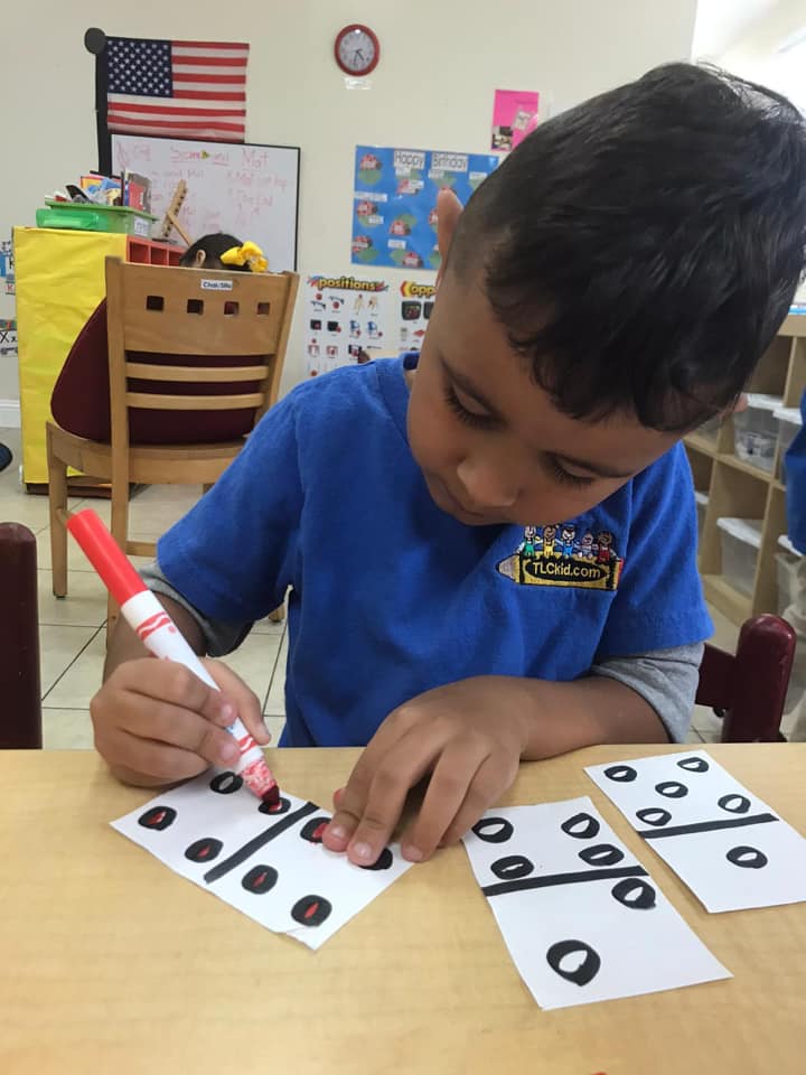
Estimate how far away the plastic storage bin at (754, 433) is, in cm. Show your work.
Edges: (759, 394), (754, 466)
Physical span ≈ 21.9 cm
Span in the image = √((759 - 754)² + (466 - 394)²) = 72 px
Focal length ≈ 820 px
Distance = focal length × physical span / span in the image = 820 × 21.9 / 72 = 249.4 cm
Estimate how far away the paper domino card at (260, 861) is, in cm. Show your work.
Edges: (112, 824), (409, 867)
Physical span ≈ 15.9 cm
Span in the image = √((409 - 112)² + (867 - 824)²) = 300 px
Distance = focal length × physical span / span in the image = 820 × 15.9 / 300 = 43.5 cm
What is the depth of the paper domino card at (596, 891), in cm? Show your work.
Edges: (468, 835), (729, 976)
Physical span ≈ 14.8 cm
Span in the image = √((729 - 468)² + (976 - 835)²) = 297 px
Distance = focal length × physical span / span in the image = 820 × 14.8 / 297 = 40.9 cm
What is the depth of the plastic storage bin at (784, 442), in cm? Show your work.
Edges: (782, 407), (782, 482)
Physical span ≈ 20.8 cm
Span in the image = 482 - 407 = 75 px
Distance = focal length × physical span / span in the image = 820 × 20.8 / 75 = 227.4 cm
